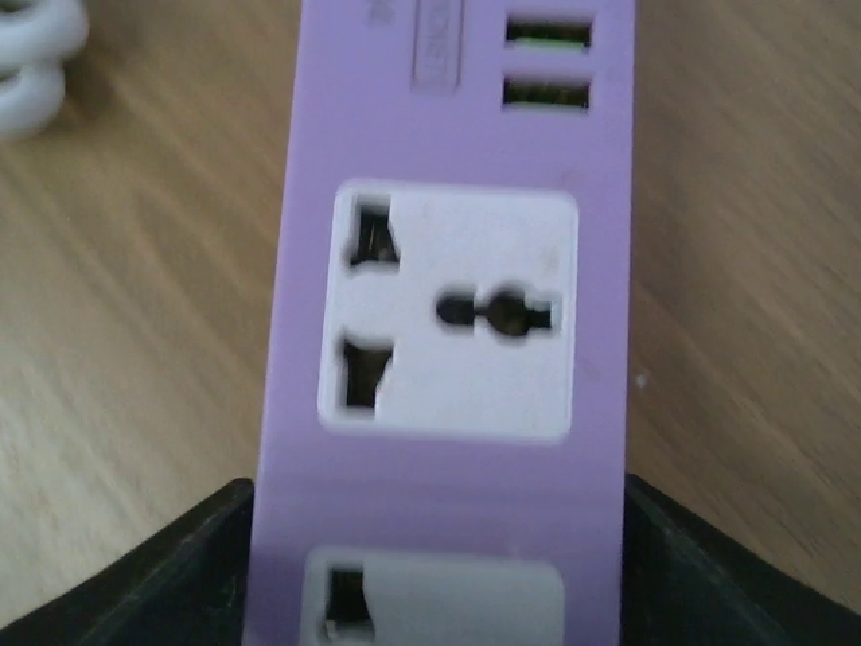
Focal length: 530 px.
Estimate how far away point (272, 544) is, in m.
0.067
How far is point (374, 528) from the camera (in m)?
0.067
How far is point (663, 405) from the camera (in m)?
0.100
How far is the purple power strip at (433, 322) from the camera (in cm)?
7.2
